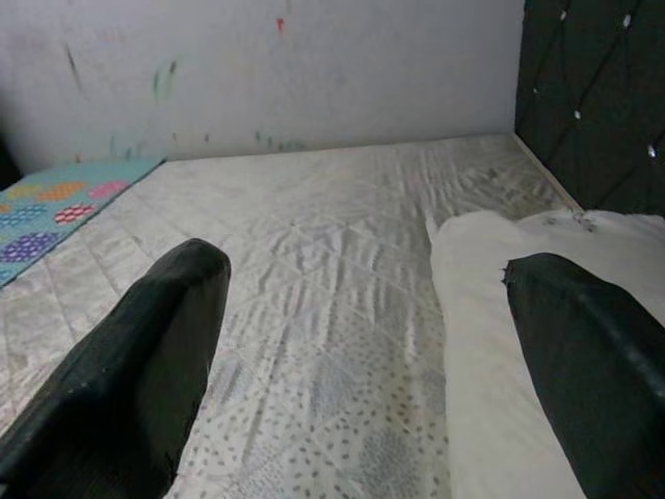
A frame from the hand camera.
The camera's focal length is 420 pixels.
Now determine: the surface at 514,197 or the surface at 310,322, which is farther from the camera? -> The more distant is the surface at 514,197.
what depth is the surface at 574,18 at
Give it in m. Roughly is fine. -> Maybe 0.88 m.
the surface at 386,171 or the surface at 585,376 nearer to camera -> The surface at 585,376 is closest.
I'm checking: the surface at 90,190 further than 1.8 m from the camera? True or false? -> false
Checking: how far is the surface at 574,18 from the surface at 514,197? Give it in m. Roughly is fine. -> approx 0.38 m
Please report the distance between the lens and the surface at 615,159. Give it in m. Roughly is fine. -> Depth: 0.75 m.
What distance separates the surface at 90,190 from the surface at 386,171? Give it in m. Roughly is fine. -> They're about 0.93 m apart.
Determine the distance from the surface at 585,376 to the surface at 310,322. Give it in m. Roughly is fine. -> My estimate is 0.63 m.
